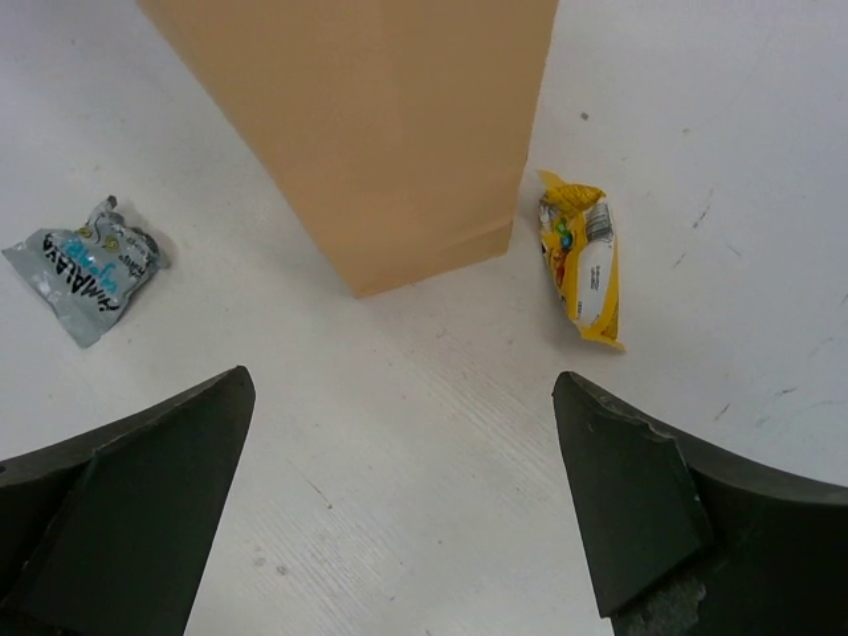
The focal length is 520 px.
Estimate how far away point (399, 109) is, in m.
0.18
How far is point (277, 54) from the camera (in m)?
0.15
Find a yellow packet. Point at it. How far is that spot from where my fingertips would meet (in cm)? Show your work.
Where the fingertips would meet: pixel (402, 383), depth ≈ 14.9 cm
Yellow packet: pixel (578, 231), depth ≈ 33.7 cm
Ahead = object depth − fingertip depth = 33.7 − 14.9 = 18.8 cm
Right of the fingertips ≈ 10.6 cm
Down from the fingertips ≈ -7.8 cm
Straight-line distance = √(ahead² + right² + down²) = √(18.8² + 10.6² + (-7.8)²) = 22.9 cm
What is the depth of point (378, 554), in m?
0.32
